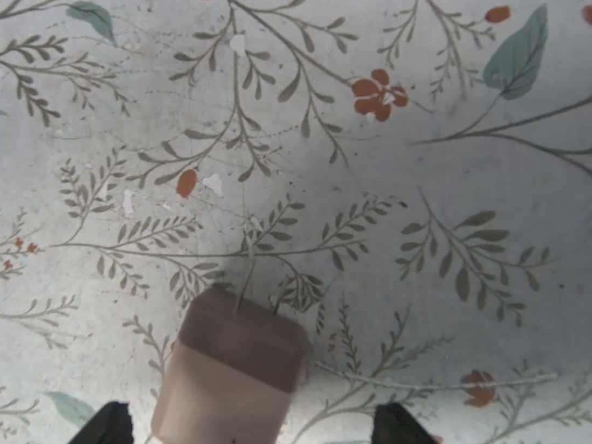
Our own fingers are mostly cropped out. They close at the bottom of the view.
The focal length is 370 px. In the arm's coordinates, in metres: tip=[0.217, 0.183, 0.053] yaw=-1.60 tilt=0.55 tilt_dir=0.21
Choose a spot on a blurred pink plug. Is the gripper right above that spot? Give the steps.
Blurred pink plug: pixel (230, 384)
Spot straight below the gripper: (269, 394)
Offset right in the picture ~ -0.012 m
Offset up in the picture ~ 0.003 m
Picture right, in the arm's axes = (cos(yaw), sin(yaw)) = (cos(-1.60), sin(-1.60)) = (-0.029, -1.000)
Picture up, in the arm's axes = (-sin(yaw), cos(yaw)) = (1.000, -0.029)
Move = offset right * picture right + offset up * picture up = -0.012 * (-0.029, -1.000) + 0.003 * (1.000, -0.029) = (0.003, 0.012) m
New position = tip + move = (0.217, 0.183) + (0.003, 0.012) = (0.220, 0.195) m
Distance to move = sqrt(0.003**2 + 0.012**2) = 0.012 m
Lined up (within 0.02 m)? 0.012 < 0.02, so yes
